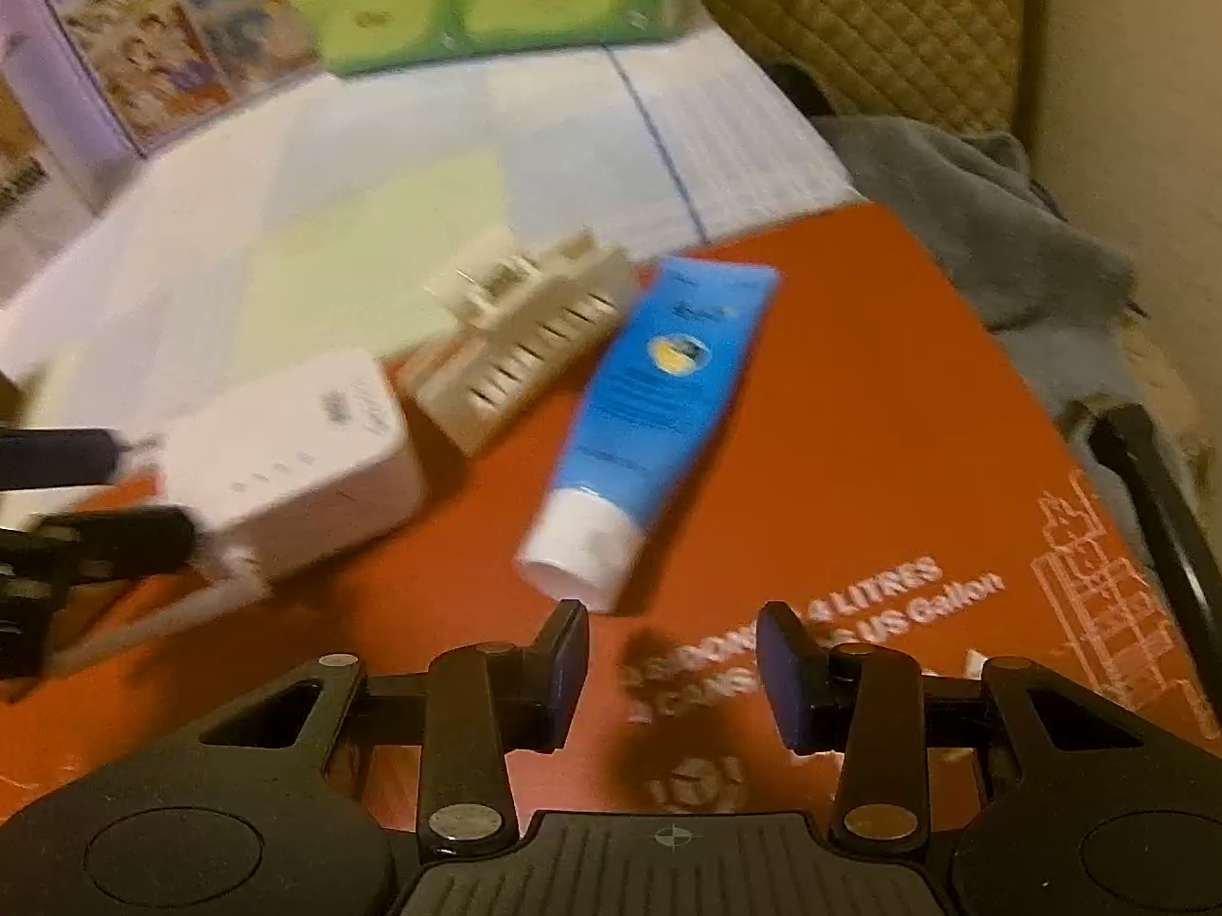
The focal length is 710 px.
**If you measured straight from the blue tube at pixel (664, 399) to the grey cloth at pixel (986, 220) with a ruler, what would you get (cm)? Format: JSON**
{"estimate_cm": 41.8}

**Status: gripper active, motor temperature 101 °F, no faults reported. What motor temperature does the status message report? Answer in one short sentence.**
The motor temperature is 101 °F.

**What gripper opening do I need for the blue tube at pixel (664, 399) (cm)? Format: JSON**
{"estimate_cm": 4.3}

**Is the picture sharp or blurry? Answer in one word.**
Blurry

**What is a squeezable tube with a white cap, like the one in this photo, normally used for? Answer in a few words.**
Holding and dispensing cream or lotion

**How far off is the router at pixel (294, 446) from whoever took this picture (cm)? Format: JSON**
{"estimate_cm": 20.2}

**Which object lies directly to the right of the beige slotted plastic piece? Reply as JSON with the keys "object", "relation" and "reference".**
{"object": "blue tube", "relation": "right of", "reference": "beige slotted plastic piece"}

